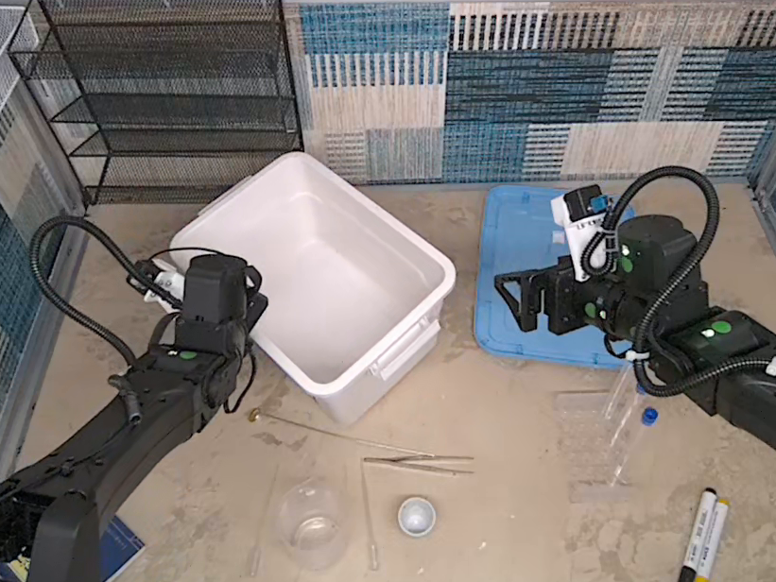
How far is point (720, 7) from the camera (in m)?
1.038
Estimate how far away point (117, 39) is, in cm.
105.2
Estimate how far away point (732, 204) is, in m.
1.229
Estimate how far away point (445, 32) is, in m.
1.061
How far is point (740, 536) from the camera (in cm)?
86.2
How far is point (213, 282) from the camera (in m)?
0.678
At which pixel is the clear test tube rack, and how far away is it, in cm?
(601, 461), 90.9 cm
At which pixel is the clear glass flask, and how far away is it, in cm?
(315, 522), 88.5 cm
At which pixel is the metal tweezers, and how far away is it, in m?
(424, 462), 0.918 m
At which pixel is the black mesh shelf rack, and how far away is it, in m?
(125, 79), 1.106 m
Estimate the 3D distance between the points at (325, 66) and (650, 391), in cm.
71.5
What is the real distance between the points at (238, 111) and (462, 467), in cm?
65.2
